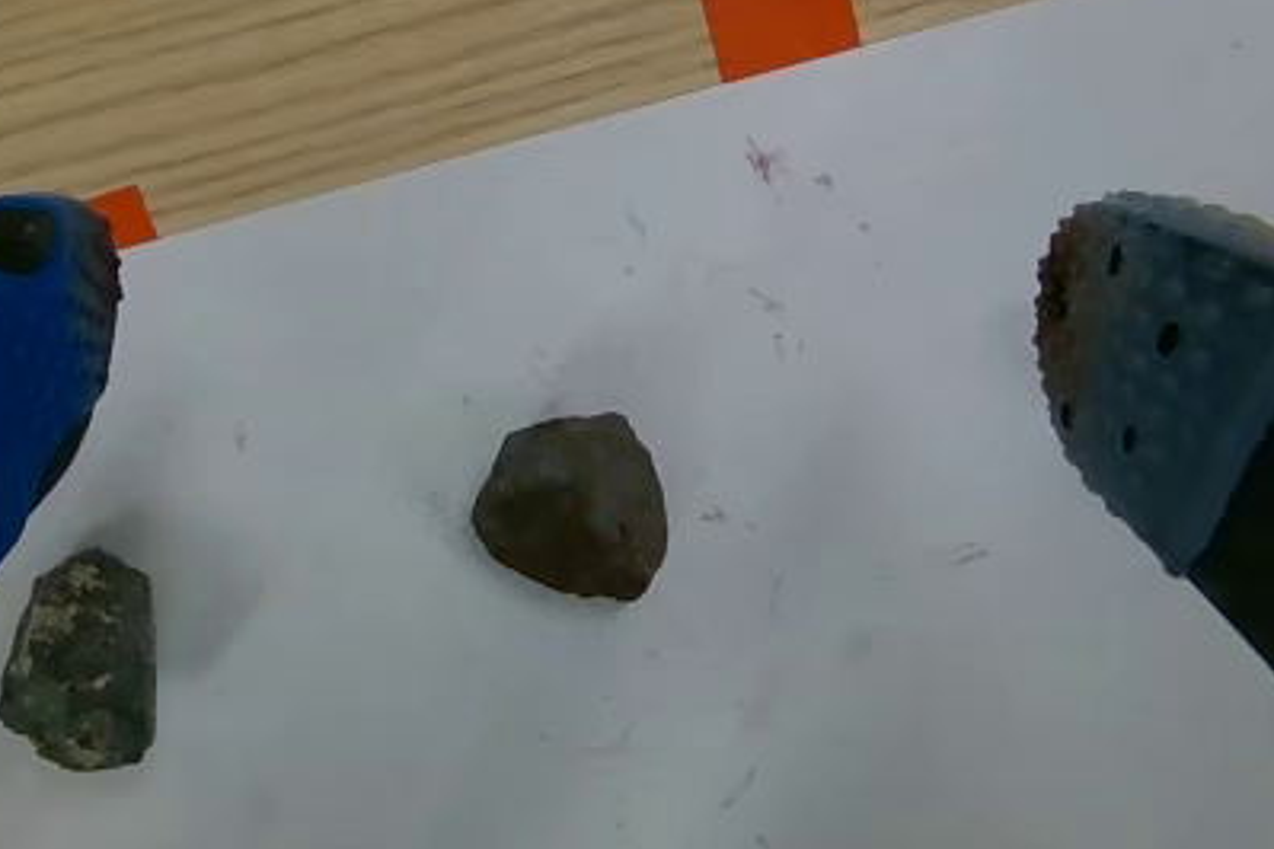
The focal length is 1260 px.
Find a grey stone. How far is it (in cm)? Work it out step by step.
Location: (75, 700)
Endpoints: (76, 556), (76, 770)
Span in pixels = 770 − 556 = 214 px
Physical span ≈ 2.8 cm
Distance from the camera = focal length × physical span ÷ span in pixels = 1260 × 2.8 ÷ 214 = 16.5 cm
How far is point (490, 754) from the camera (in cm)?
18.1
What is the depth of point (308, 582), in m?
0.180
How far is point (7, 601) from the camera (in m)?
0.180
